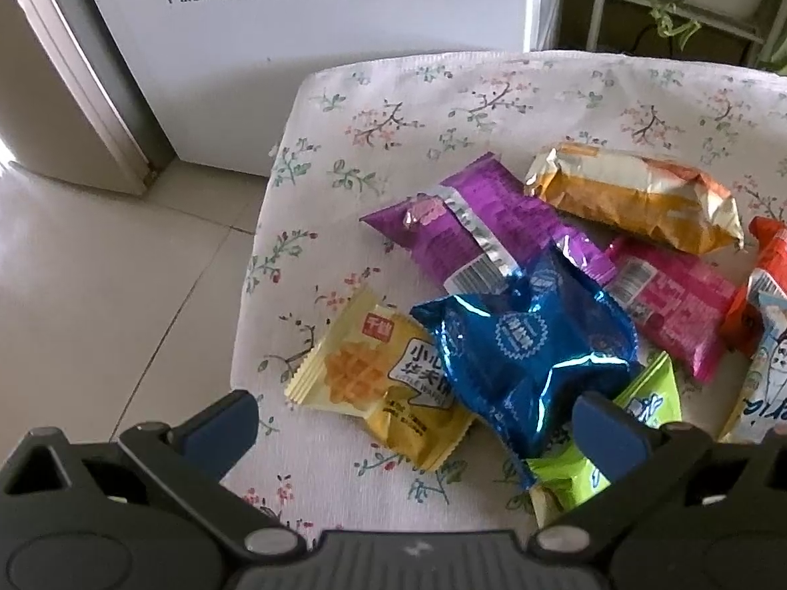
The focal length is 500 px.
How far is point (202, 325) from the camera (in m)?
0.584
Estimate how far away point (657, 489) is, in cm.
6.9
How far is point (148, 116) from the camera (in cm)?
64.1
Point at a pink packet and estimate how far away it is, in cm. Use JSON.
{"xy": [673, 295], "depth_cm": 23.3}
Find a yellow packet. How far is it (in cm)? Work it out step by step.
Location: (376, 367)
Opposite edges: (321, 339), (464, 435)
Apparent size = √((464 − 321)² + (435 − 339)²) = 172 px
Actual size ≈ 7.9 cm
Distance = focal length × actual size / apparent size = 500 × 7.9 / 172 = 23.0 cm
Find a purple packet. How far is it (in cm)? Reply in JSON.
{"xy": [469, 232], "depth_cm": 24.0}
